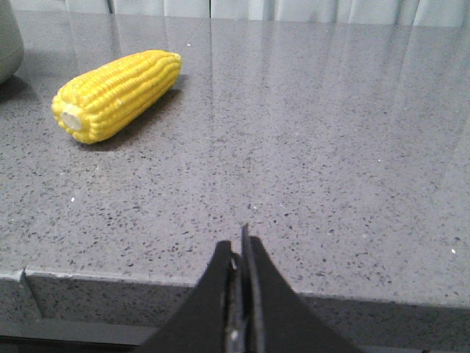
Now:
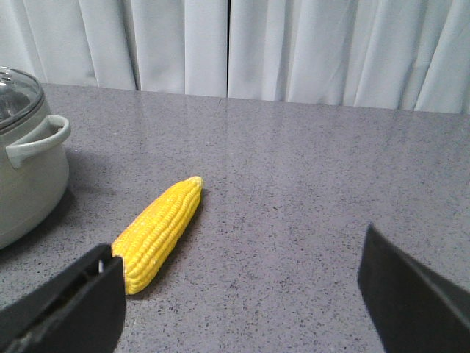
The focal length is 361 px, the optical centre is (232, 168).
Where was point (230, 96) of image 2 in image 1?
[213, 17]
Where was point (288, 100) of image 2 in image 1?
[277, 19]
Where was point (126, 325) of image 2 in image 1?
[86, 170]
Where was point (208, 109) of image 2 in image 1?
[189, 25]
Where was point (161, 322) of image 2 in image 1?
[131, 167]
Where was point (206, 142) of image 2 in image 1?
[187, 45]
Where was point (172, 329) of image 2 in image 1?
[145, 173]
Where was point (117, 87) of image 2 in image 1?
[89, 12]
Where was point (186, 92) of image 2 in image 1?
[165, 14]
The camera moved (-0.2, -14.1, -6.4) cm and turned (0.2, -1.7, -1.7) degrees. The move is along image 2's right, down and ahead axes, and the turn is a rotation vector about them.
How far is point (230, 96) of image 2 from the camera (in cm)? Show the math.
Match in image 1: (213, 17)
Lens distortion: small
Without the rotation = (213, 17) rotated by (-0.2, 1.7, 1.7) degrees = (228, 18)
Shift in y = 18 - 96 = -78 px
Pixels from centre = 18 - 168 = -150 px
Depth = (focal length * move down - pixels from centre * move ahead) / shift = (361 * (-14.1) - (-150) * (-6.4)) / (-78) = (-5090.1 - 960) / (-78) = -6050.1 / (-78) = 77.6 cm
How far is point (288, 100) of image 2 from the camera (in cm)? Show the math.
Match in image 1: (277, 19)
Lens distortion: small
Without the rotation = (277, 19) rotated by (-0.2, 1.7, 1.7) degrees = (292, 21)
Shift in y = 21 - 100 = -79 px
Pixels from centre = 21 - 168 = -147 px
Depth = (focal length * move down - pixels from centre * move ahead) / shift = (361 * (-14.1) - (-147) * (-6.4)) / (-79) = (-5090.1 - 940.8) / (-79) = -6030.9 / (-79) = 76.3 cm
